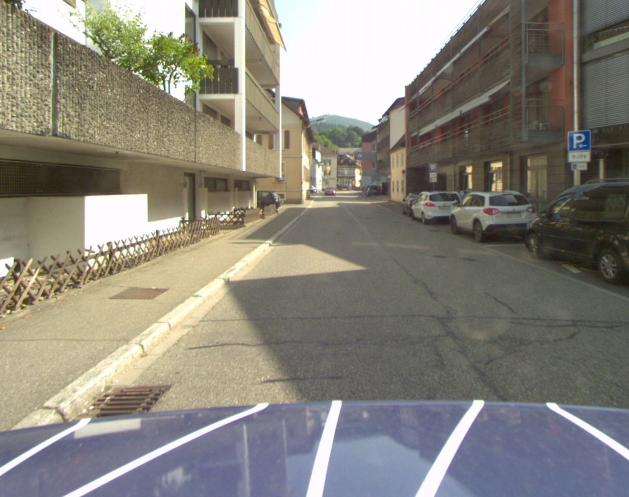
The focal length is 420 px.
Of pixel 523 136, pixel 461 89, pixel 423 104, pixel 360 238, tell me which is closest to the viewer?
pixel 360 238

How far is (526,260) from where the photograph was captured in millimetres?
10309

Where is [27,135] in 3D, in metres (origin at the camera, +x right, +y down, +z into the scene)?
(-3.20, -1.29, 4.77)

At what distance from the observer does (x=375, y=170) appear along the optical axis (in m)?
76.1

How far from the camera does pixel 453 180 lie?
27.9 m

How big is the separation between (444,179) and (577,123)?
21571 millimetres

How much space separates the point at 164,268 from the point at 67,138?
12.9ft

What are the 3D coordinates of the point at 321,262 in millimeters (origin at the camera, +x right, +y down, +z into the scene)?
(213, 282, 9922)

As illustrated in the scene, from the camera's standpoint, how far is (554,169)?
52.3 feet

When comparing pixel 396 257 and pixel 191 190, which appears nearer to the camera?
pixel 396 257

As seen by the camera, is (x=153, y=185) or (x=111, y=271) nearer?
(x=111, y=271)

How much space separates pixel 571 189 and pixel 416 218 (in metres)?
8.12

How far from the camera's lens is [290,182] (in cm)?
3970

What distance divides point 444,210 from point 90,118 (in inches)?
625

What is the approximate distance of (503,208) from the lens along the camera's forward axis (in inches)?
483

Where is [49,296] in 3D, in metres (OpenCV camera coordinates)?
(-3.77, 0.65, 6.42)

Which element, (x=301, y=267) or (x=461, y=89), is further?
(x=461, y=89)

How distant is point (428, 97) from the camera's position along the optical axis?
3370 cm

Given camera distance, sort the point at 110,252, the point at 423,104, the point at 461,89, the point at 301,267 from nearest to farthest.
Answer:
the point at 110,252 < the point at 301,267 < the point at 461,89 < the point at 423,104

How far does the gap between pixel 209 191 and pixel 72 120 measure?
11868mm

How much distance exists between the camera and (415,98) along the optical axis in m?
33.1

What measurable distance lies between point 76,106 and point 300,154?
3444cm

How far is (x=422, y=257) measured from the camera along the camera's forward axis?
33.9 feet
